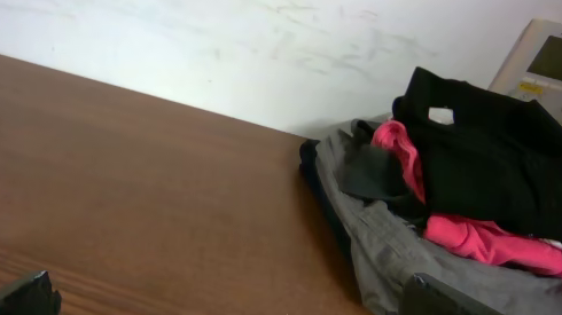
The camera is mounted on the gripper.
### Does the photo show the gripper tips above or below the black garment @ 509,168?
below

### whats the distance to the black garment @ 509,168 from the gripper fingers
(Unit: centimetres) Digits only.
34.1

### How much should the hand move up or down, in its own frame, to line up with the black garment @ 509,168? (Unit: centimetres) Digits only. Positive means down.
7.6

